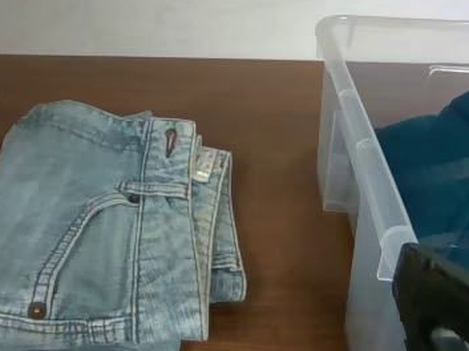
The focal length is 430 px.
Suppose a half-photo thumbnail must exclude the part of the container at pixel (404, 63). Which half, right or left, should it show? left
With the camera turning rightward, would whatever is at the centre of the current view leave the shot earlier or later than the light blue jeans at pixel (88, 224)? later
